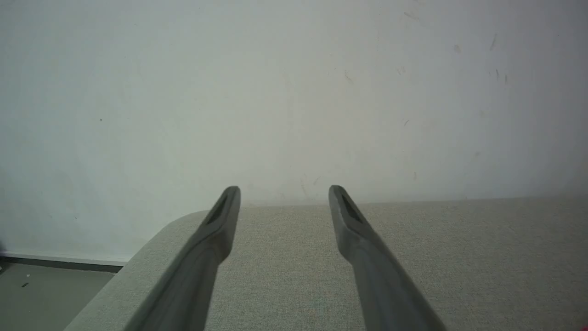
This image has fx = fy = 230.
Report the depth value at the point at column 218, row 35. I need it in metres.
about 0.444 m
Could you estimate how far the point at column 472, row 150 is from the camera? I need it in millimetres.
about 501 mm
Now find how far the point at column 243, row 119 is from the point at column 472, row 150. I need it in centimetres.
about 52.2 cm
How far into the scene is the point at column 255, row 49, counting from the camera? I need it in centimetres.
about 44.8 cm
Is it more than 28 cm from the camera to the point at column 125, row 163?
yep
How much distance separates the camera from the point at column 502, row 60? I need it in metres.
about 0.413 m
